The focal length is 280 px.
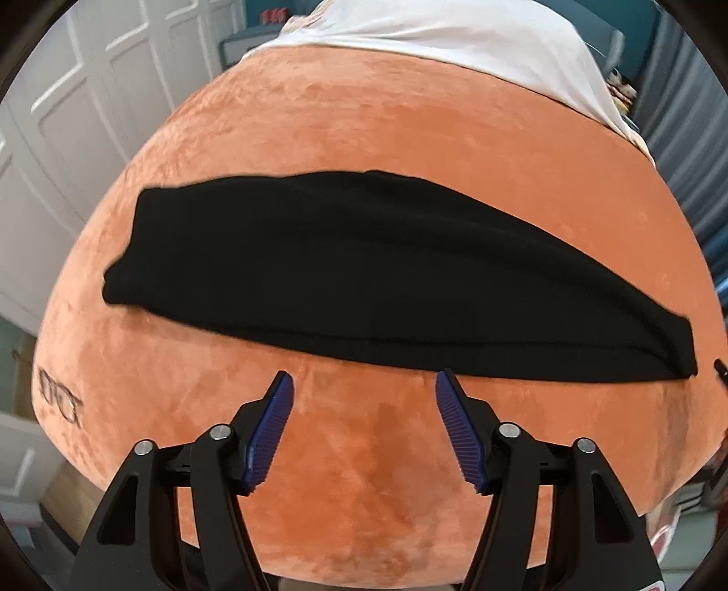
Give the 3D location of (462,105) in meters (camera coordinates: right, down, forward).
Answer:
(0.213, -0.446, 0.484)

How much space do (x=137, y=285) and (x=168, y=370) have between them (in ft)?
0.385

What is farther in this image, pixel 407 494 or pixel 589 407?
pixel 589 407

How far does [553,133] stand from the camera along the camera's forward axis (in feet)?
1.625

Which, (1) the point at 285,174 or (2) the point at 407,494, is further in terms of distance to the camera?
(1) the point at 285,174

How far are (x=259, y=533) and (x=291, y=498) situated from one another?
0.169 feet

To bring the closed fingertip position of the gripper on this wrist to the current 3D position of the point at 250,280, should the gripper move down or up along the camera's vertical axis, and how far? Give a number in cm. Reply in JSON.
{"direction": "up", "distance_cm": 6.0}

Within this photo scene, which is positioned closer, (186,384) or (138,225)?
(186,384)

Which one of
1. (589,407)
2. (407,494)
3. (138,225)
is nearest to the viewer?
(407,494)

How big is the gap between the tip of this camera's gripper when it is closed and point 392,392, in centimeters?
11.6

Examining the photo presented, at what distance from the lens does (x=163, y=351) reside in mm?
234

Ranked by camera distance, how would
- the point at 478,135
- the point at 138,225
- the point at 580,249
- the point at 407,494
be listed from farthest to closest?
the point at 478,135
the point at 580,249
the point at 138,225
the point at 407,494

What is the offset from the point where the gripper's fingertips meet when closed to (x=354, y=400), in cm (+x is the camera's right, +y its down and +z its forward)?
(-1.0, 4.6, 10.2)

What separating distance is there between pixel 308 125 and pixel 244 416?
473 millimetres

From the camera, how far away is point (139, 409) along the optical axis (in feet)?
0.672

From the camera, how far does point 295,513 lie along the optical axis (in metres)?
0.186

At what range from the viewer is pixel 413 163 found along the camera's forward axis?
36.7 centimetres

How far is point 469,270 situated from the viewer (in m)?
0.288

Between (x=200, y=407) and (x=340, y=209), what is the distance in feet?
0.836

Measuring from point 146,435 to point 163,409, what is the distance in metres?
0.038

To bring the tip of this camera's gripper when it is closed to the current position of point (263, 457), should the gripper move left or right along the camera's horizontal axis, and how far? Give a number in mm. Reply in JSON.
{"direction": "left", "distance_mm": 32}

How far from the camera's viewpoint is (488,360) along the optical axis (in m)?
0.249

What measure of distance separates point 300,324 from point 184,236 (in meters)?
0.189

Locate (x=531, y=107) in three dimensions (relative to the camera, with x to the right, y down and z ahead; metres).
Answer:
(0.475, -0.568, 0.554)

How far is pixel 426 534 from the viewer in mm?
183

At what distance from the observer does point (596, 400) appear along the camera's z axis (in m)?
0.239

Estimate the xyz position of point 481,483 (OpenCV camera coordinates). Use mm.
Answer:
(32, 50, 63)
